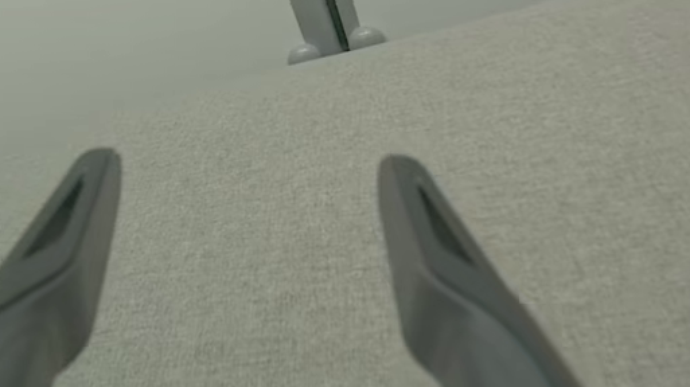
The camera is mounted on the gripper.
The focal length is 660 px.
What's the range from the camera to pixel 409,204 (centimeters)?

9.5 cm.

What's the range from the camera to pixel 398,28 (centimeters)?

71.5 cm.

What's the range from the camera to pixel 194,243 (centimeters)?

29.3 cm.

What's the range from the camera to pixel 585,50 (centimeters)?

34.2 cm.

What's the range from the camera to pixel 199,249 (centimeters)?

28.9 cm.

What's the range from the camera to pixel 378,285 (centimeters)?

24.8 cm.

